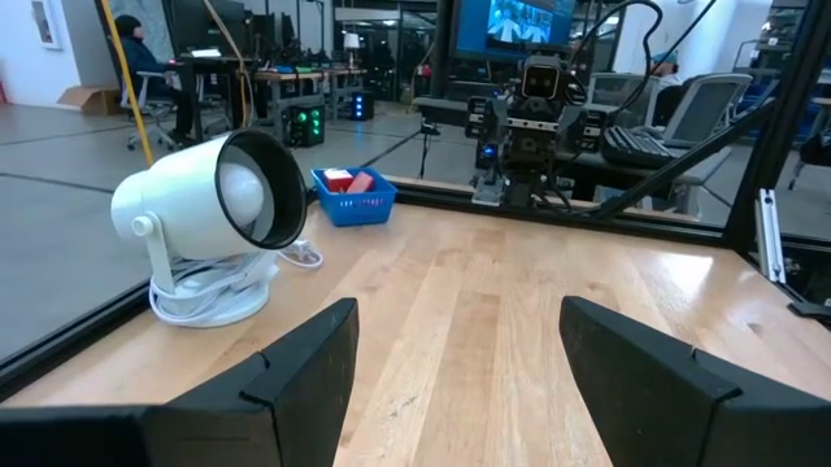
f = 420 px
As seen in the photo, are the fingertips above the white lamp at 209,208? No.
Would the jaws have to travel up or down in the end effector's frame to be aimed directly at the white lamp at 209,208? In the gripper's own frame, the vertical direction toward the white lamp at 209,208 is down.
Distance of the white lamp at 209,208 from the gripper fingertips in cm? The fingertips are 28.3 centimetres from the white lamp at 209,208.
